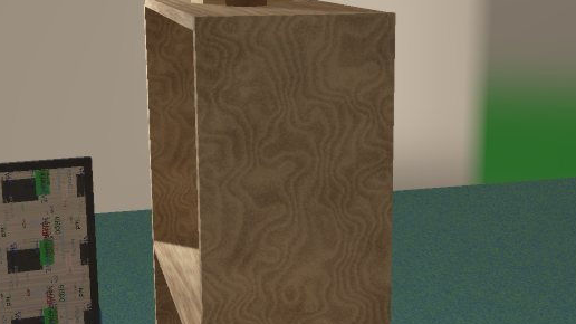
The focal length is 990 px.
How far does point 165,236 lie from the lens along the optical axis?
1306 mm

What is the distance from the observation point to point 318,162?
2.887ft

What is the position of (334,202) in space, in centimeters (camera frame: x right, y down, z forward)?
(4.2, 3.7, 89.1)

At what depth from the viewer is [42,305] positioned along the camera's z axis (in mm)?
1079

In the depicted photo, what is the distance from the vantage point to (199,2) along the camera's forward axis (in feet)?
3.443

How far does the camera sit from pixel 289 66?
0.856 metres

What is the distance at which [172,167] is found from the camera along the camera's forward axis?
4.230 ft

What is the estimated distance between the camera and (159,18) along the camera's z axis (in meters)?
1.248

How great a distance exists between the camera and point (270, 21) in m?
0.845

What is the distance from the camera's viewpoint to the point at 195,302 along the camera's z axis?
3.520 feet
